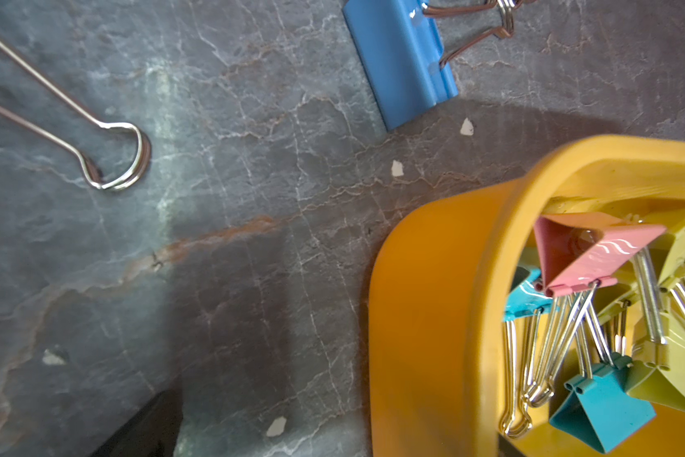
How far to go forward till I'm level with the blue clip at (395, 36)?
around 6.8 cm
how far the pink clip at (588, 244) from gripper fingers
around 12.3 cm
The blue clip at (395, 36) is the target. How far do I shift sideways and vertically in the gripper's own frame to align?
right: 3.6 cm, then up: 10.7 cm
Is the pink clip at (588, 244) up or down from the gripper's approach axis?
up
